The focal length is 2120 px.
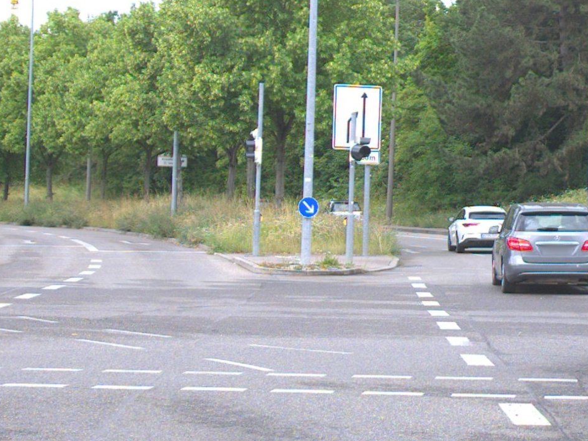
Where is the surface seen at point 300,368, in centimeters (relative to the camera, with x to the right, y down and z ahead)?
(6, 130, 1873)

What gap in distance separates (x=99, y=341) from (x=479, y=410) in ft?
25.4

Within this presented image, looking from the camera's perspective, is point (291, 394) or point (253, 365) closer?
point (291, 394)

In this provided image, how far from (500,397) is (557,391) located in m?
0.76

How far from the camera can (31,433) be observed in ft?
43.3

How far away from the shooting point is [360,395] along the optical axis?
1621 centimetres

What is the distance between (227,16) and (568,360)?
4186cm

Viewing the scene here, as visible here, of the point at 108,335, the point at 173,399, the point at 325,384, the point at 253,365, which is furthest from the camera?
the point at 108,335

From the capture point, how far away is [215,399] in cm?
1559

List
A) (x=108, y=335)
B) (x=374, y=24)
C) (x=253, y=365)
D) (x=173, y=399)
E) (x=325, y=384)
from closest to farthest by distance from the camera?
(x=173, y=399) → (x=325, y=384) → (x=253, y=365) → (x=108, y=335) → (x=374, y=24)

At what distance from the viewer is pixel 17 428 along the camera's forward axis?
44.1ft

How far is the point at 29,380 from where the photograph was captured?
56.7ft

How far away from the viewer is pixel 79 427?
13611mm

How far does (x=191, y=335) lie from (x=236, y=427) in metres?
9.75

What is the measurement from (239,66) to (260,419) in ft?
156

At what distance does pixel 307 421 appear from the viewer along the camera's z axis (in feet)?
46.2

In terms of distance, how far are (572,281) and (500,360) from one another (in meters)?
15.0

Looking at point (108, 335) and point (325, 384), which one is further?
point (108, 335)

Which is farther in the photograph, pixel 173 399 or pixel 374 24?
pixel 374 24

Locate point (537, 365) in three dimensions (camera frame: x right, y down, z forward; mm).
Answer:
(2257, 1334, 19614)

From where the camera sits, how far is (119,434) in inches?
522

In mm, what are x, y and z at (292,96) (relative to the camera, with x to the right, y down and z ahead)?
(-32, -3535, 61227)

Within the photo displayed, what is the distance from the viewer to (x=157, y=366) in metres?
18.7
